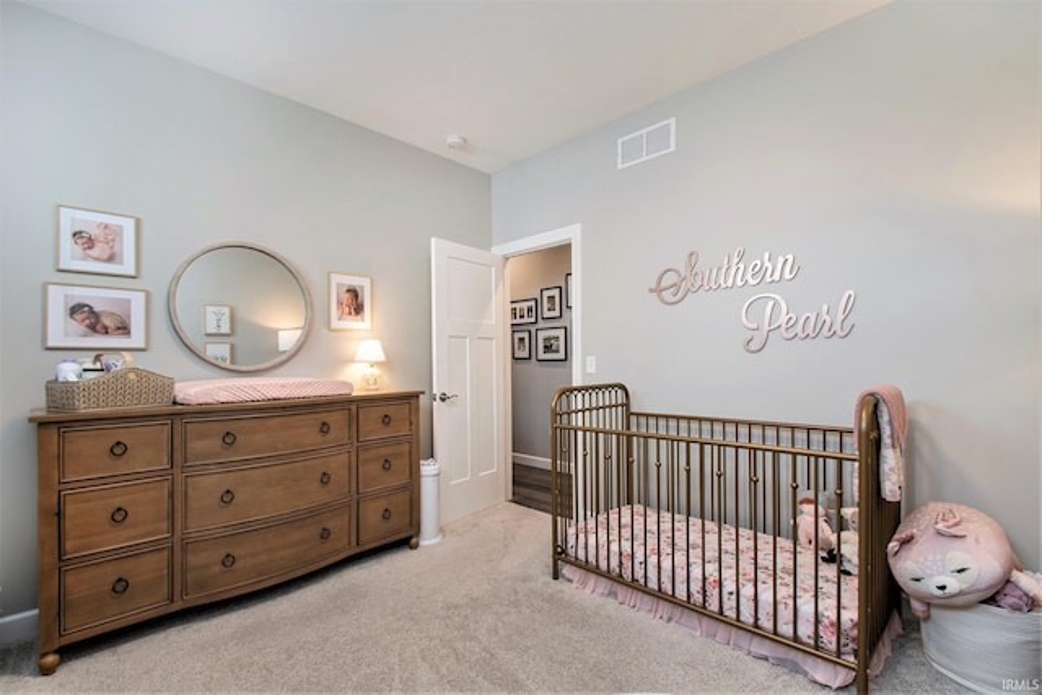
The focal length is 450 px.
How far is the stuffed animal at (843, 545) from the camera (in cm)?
176.3
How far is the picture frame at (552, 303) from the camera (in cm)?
457.8
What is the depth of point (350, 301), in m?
2.848
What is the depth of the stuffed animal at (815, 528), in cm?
193.7
